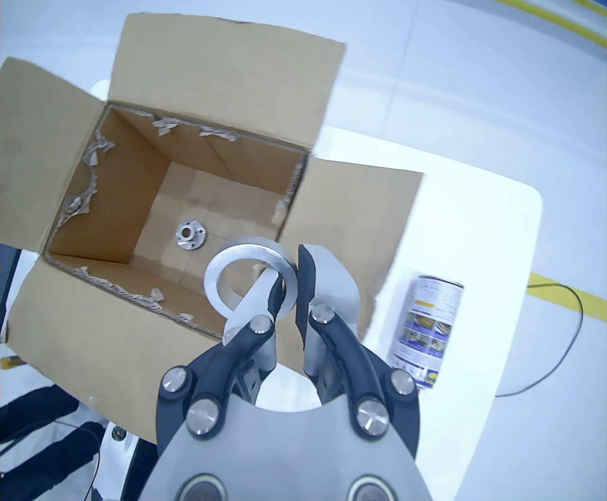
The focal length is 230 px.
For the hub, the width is 56 mm.
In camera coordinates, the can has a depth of 333 mm.
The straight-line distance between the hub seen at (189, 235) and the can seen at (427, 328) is 419 mm.
